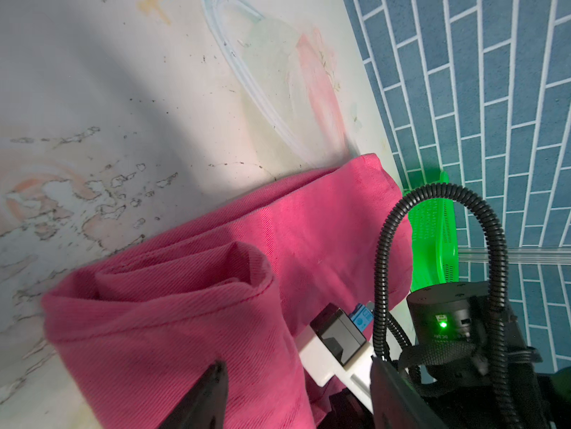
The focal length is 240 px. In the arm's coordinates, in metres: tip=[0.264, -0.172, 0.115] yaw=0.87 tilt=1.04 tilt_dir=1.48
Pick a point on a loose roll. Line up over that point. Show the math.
Loose roll: at (186, 274)
Where the gripper would land: (168, 317)
Gap right in the picture ~ -0.002 m
Gap up in the picture ~ 0.027 m
Picture right, in the arm's axes = (cos(yaw), sin(yaw)) = (cos(0.87), sin(0.87)) = (0.645, 0.764)
Picture up, in the arm's axes = (-sin(yaw), cos(yaw)) = (-0.764, 0.645)
Move = gap right * picture right + gap up * picture up = -0.002 * (0.645, 0.764) + 0.027 * (-0.764, 0.645) = (-0.022, 0.016) m
Goal = tip + move = (0.264, -0.172) + (-0.022, 0.016) = (0.242, -0.156) m
Distance to move = sqrt((-0.022)**2 + 0.016**2) = 0.027 m
Lined up to begin with (within 0.02 m)? 0.027 >= 0.02, so no
